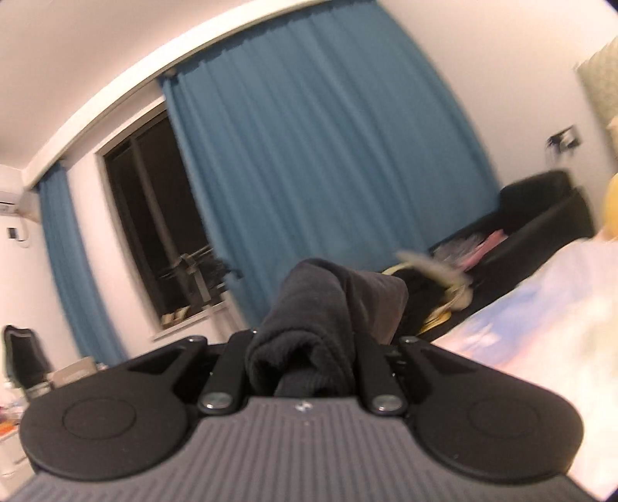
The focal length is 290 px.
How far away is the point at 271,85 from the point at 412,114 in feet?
2.806

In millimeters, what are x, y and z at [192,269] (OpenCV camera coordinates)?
(-511, 88, 1240)

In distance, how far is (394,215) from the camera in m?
1.508

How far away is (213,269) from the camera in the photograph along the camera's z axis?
4.178ft

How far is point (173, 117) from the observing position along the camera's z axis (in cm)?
151.4

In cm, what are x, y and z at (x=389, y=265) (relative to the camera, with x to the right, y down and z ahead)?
(46.4, 8.2, 152.2)

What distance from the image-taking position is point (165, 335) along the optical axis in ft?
5.298

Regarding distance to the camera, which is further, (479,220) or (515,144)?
(479,220)

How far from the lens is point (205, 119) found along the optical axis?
1525 mm

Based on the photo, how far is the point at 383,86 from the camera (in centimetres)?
148.6

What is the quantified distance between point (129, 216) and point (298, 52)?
1.575 m

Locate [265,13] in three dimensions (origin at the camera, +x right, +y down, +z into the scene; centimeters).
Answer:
(-26.3, -157.4, 142.6)

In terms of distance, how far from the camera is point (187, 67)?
5.002 ft

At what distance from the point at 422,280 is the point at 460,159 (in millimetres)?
903

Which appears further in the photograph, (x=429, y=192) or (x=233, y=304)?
(x=429, y=192)

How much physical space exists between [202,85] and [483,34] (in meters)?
1.646

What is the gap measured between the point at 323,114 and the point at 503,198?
115.6 centimetres

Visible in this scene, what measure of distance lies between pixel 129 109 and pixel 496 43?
2.300 meters

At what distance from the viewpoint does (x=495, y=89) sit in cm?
109.0

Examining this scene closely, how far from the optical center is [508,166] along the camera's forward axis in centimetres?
132.5

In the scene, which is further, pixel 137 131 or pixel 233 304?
pixel 137 131
